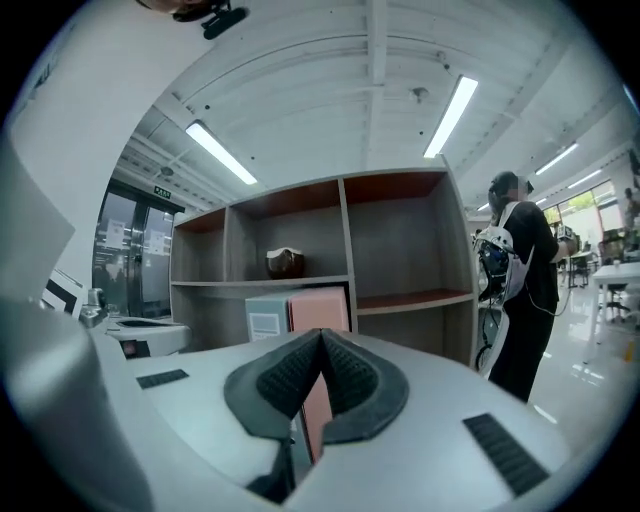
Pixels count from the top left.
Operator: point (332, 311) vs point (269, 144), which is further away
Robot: point (269, 144)
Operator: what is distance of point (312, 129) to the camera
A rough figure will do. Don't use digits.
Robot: six feet
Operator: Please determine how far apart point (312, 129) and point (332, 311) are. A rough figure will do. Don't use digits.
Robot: eight feet
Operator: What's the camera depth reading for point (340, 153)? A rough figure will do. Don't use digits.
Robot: seven feet
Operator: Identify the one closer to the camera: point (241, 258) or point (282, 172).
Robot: point (241, 258)
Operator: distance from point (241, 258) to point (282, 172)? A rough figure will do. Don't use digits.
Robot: nine feet
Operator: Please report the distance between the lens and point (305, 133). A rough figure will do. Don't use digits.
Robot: six feet
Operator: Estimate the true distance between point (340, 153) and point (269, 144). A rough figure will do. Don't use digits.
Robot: four feet
